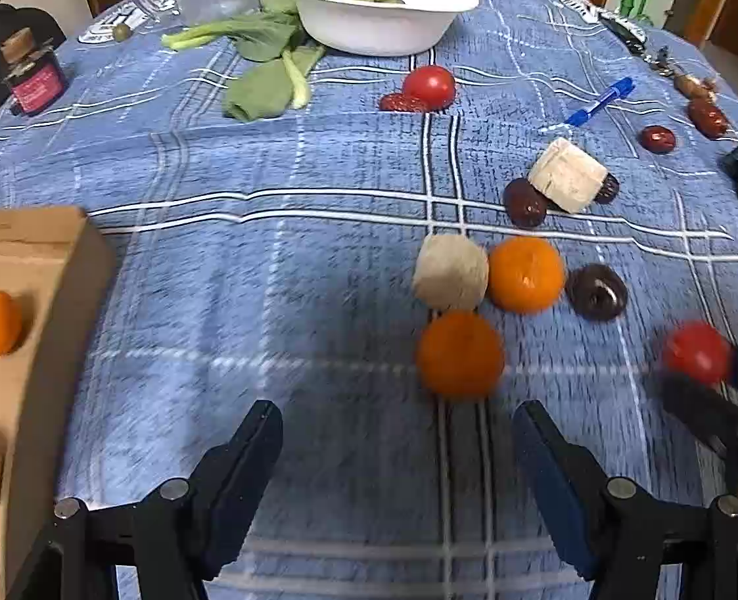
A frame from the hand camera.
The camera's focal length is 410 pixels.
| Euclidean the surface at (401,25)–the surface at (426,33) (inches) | 0.9 |
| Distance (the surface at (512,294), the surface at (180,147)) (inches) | 7.9 |
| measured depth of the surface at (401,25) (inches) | 8.8 |
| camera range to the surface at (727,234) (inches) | 6.8 |
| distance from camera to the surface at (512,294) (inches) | 6.0 |
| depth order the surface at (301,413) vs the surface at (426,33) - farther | surface at (426,33) |
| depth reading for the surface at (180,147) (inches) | 8.3 |
